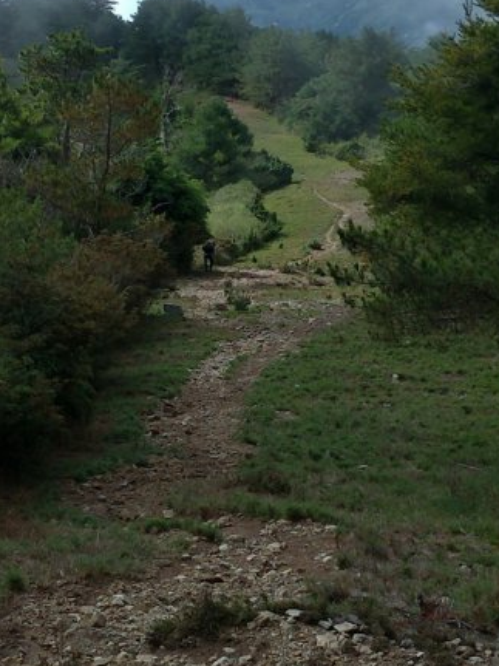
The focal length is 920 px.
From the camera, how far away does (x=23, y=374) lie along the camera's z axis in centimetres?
1326

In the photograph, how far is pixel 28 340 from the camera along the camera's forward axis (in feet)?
46.8

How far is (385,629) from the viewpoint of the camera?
734 centimetres

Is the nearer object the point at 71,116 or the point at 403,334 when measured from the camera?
the point at 403,334

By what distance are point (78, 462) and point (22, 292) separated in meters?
3.05

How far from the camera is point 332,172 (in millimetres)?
58694

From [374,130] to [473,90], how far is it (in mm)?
56524

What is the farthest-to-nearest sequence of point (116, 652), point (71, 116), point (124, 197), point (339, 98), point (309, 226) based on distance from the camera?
1. point (339, 98)
2. point (309, 226)
3. point (124, 197)
4. point (71, 116)
5. point (116, 652)

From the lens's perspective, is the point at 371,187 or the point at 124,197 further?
the point at 124,197

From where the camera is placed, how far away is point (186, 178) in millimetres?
35178

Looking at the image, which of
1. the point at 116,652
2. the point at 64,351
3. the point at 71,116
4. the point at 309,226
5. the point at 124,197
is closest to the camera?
the point at 116,652

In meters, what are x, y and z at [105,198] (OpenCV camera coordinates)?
(-3.95, -3.70, 25.29)

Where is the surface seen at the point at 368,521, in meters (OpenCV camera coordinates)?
(1.38, 2.19, 10.74)

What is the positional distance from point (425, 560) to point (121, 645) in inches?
131

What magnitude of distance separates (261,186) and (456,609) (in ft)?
158

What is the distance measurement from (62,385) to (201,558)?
620cm

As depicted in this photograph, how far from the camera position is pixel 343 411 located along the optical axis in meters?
16.9

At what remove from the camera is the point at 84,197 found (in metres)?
24.8

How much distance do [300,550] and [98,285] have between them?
26.7ft

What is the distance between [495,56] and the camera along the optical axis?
57.5 ft

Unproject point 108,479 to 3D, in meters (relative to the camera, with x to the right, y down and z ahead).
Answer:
(-2.02, 2.11, 13.36)

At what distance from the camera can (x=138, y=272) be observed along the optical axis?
2272 cm

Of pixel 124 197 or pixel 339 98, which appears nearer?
pixel 124 197
